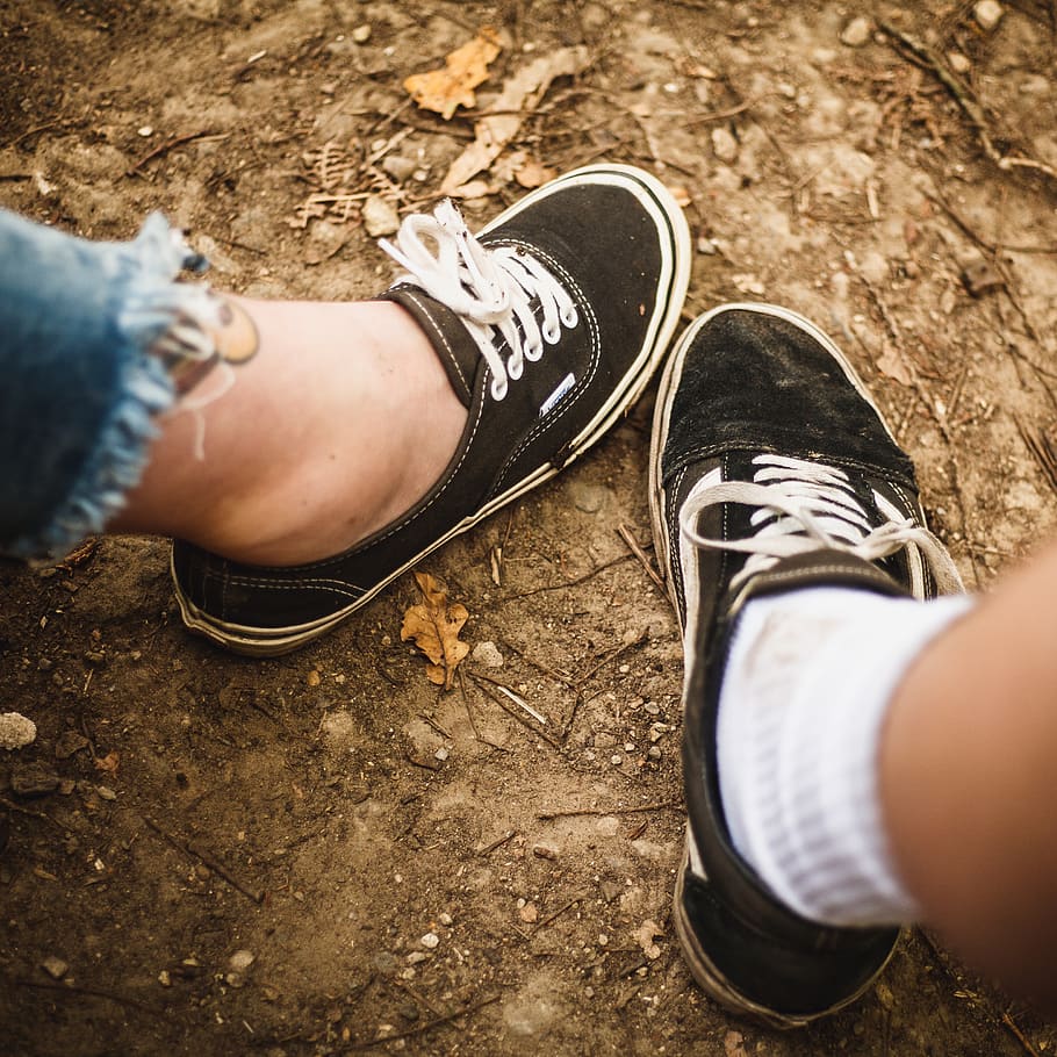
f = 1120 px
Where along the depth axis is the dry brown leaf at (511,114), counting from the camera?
52.0 cm
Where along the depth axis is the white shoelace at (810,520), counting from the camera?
38.9 cm
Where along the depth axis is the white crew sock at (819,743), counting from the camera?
31.4 cm
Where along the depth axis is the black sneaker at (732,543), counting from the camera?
39.2 cm
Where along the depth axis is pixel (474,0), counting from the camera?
54.1 cm
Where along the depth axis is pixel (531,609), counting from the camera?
44.9 cm
